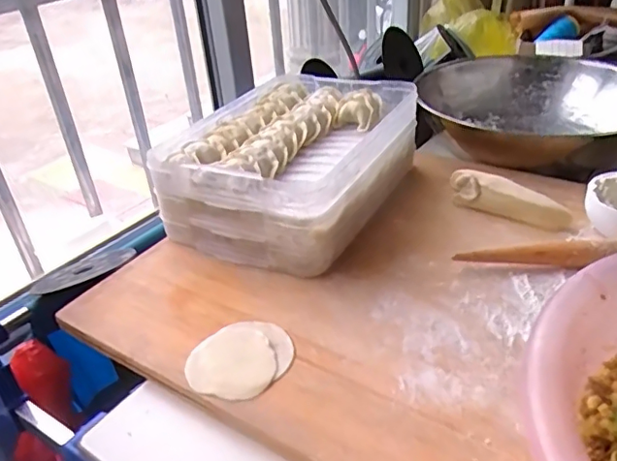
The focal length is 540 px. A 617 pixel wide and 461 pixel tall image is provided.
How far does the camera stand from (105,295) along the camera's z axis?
1.651ft

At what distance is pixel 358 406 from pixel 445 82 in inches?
21.47

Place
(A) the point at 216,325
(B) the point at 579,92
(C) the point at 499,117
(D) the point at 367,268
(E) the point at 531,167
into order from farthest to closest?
(C) the point at 499,117 → (B) the point at 579,92 → (E) the point at 531,167 → (D) the point at 367,268 → (A) the point at 216,325

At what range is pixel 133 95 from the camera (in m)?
0.822

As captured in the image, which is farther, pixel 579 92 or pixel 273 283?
pixel 579 92

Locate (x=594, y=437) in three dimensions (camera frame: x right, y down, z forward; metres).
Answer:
(0.145, 0.105, 0.276)

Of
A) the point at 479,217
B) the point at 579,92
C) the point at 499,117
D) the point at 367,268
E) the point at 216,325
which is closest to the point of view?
the point at 216,325

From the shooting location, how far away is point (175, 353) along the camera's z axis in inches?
17.33

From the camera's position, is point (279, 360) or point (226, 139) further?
point (226, 139)

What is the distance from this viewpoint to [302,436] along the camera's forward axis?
14.23 inches

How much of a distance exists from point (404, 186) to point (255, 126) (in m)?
0.184

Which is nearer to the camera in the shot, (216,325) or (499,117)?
(216,325)

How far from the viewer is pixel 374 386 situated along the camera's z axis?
392 millimetres

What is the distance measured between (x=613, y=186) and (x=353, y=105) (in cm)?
28.5

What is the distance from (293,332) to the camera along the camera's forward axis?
0.452 metres

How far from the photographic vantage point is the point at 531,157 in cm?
64.0

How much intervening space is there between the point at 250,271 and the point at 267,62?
0.704 metres

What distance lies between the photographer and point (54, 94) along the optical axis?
0.747m

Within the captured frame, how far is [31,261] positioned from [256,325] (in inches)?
22.25

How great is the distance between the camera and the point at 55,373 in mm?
528

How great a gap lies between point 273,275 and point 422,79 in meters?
0.417

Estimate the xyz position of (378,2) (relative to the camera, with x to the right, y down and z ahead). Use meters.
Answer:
(0.167, -0.542, 1.285)

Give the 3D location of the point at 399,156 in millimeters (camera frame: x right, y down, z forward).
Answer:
(101, -83, 604)
